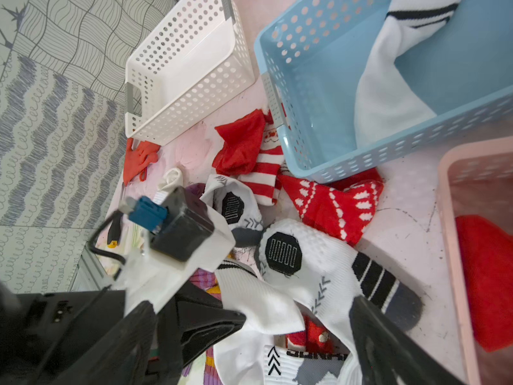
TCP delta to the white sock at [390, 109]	Right by 15.7 centimeters; up by 5.4 centimeters; forward by 19.3 centimeters.
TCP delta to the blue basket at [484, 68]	Right by 24.1 centimeters; up by 9.1 centimeters; forward by 19.0 centimeters.
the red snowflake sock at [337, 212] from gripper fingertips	19.9 centimeters.
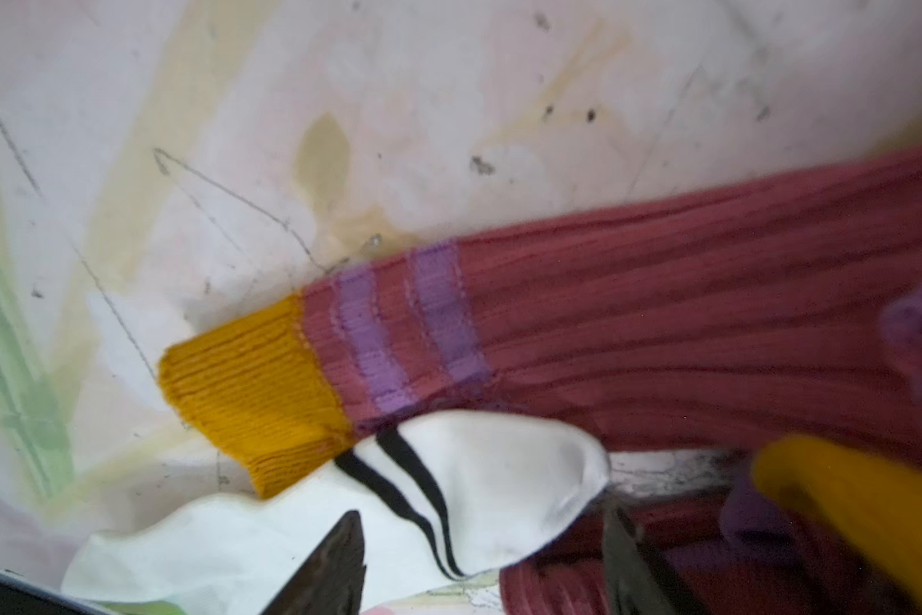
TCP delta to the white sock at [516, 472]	Right by 0.8 centimeters; up by 1.3 centimeters; forward by 0.6 centimeters.
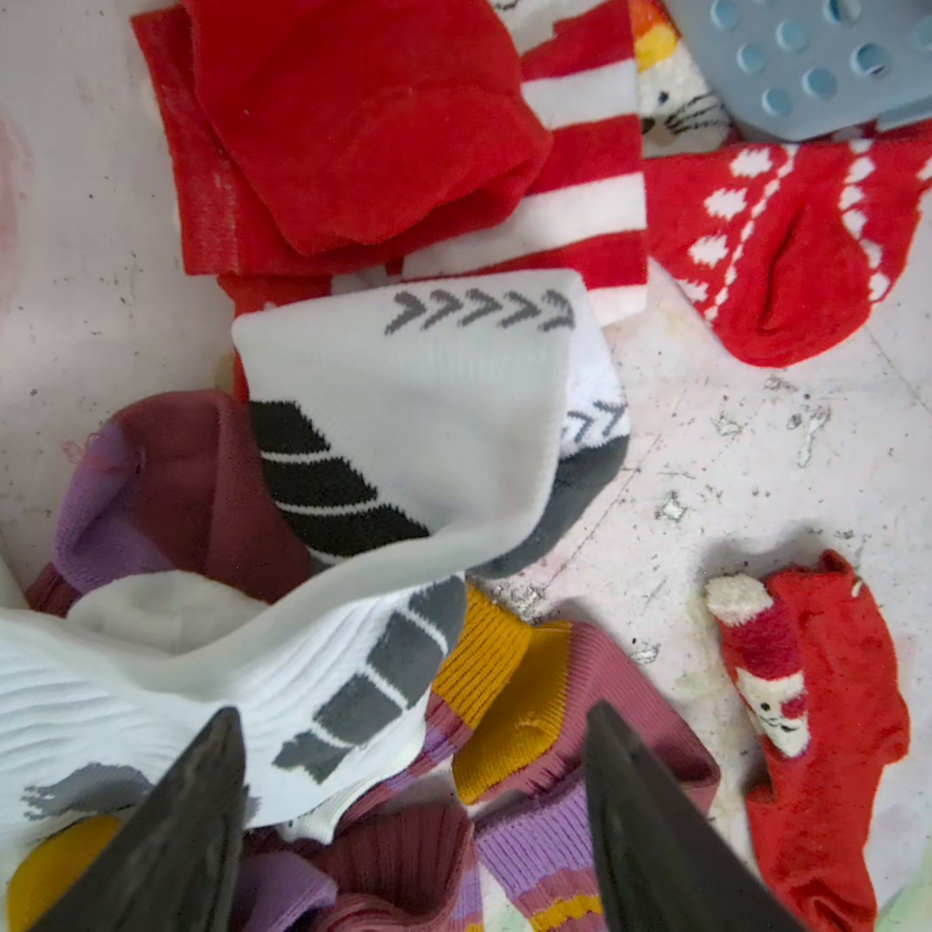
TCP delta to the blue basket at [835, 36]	Right by 10.8 centimeters; up by 10.7 centimeters; forward by 10.6 centimeters.
